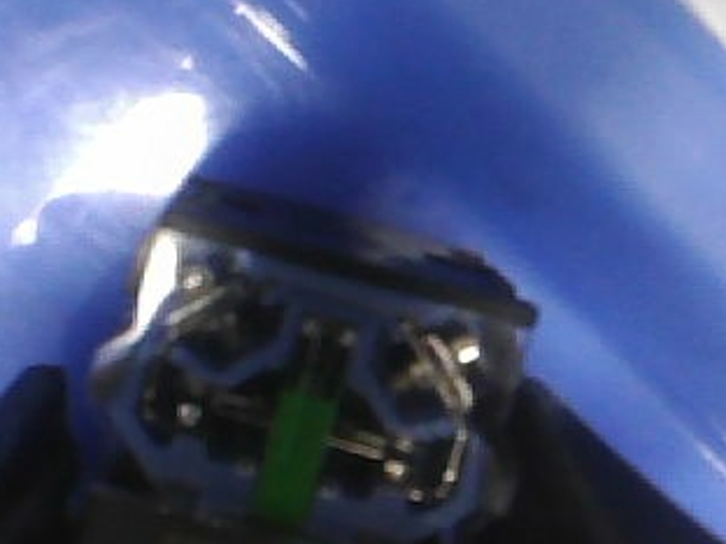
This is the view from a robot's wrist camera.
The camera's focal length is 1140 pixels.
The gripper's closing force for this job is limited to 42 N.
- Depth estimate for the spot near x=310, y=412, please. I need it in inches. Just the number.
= 3.6
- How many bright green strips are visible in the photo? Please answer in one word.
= One
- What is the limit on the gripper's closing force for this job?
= The gripper's closing force is limited to 42 N.
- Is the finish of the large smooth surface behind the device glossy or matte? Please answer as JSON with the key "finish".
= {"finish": "glossy"}
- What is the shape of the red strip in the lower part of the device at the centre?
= The strip is green, and it is rectangular.
